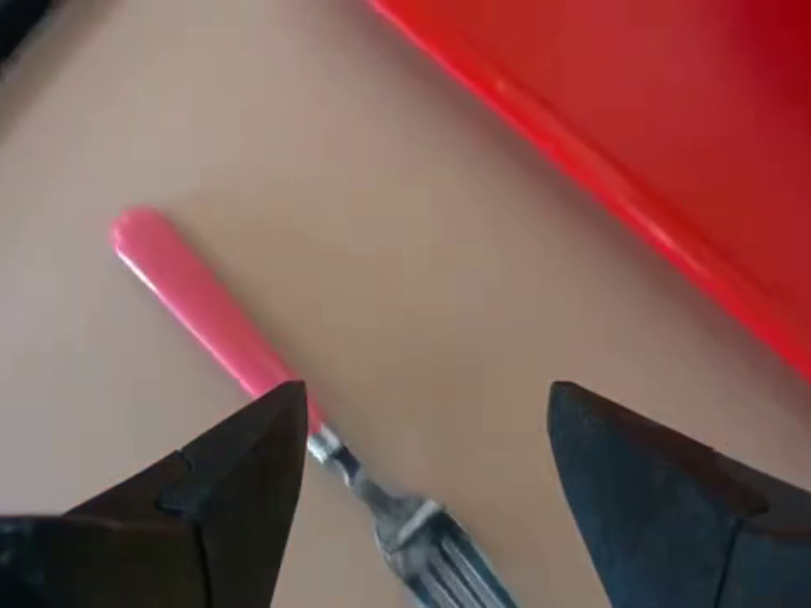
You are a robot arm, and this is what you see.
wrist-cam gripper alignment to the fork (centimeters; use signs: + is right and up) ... +1, -8
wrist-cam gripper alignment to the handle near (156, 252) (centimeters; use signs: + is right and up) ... -9, +1
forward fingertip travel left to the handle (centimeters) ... 8
